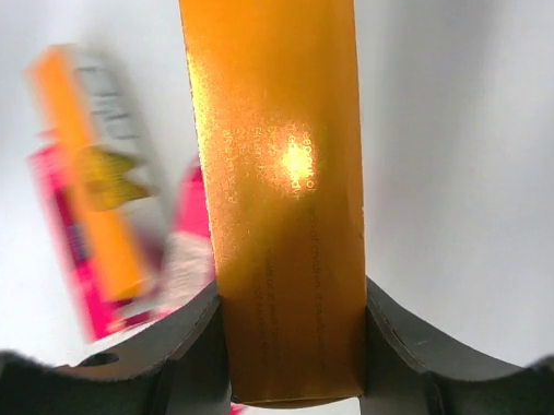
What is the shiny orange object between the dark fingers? A long, narrow box
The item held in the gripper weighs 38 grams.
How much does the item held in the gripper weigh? 38 grams
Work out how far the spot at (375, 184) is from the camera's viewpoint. Around 26.4 cm.
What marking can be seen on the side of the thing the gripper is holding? It has lines of tiny, faint printed text.
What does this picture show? A gripper with dark fingers holds a shiny orange box above a pale surface, with blurry pink, orange and white items lying off to the left.
